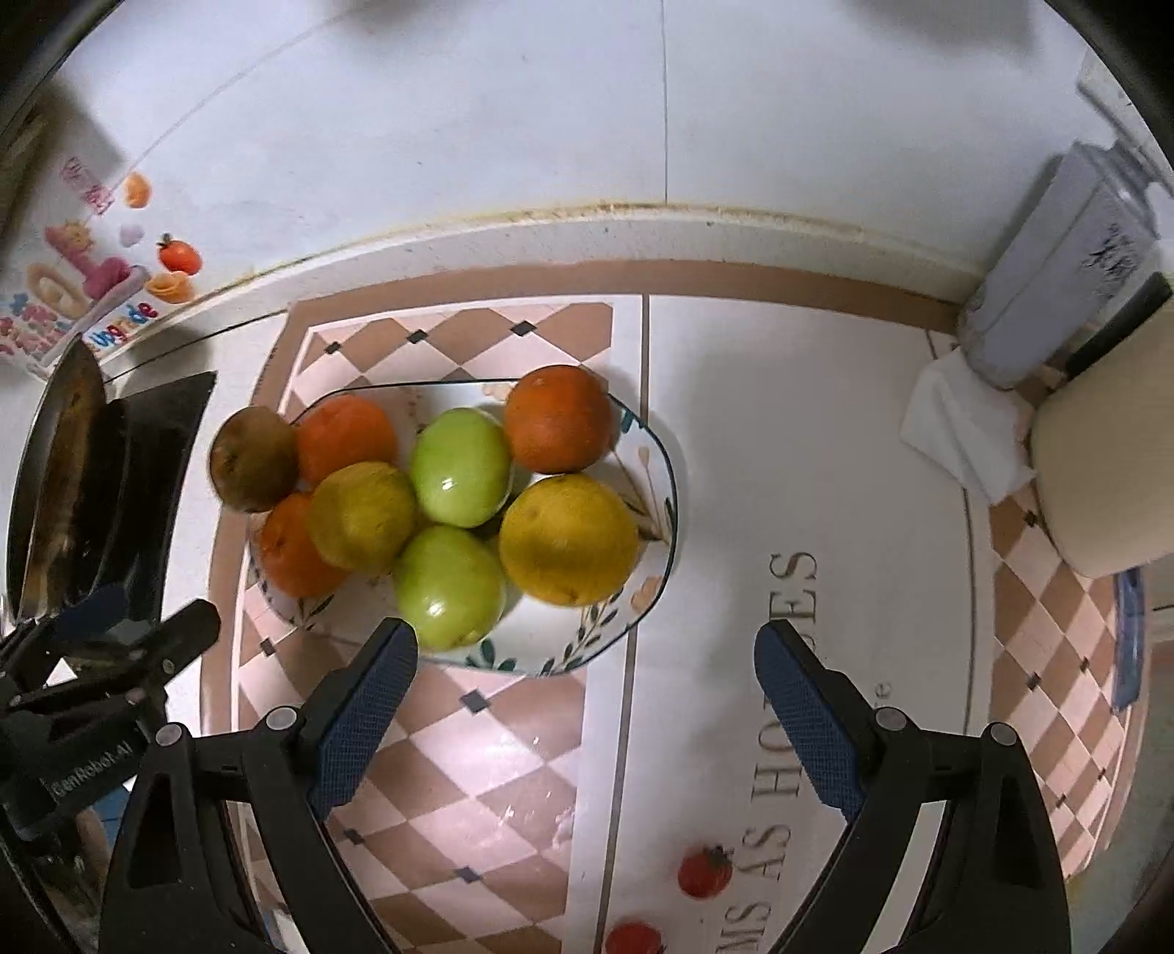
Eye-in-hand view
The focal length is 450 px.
Could you tell me how far apart the white cloth at column 960, row 422 and the lemon at column 569, row 544 really are? A rough figure will do. Tell me briefly. -> About 27 centimetres, straight-line.
Planning a pinch grasp on the lemon at column 569, row 544: how wide is it? A rough figure will do. Answer in a sentence. -> That'd be about 6 centimetres.
Give the depth of the white cloth relative to the camera. A rough figure will do. Tell me briefly. -> Roughly 22 centimetres from the viewpoint.
Estimate the distance from the camera to the lemon at column 569, row 544. A rough figure will do. Answer in a sentence. -> I'd say 18 centimetres.
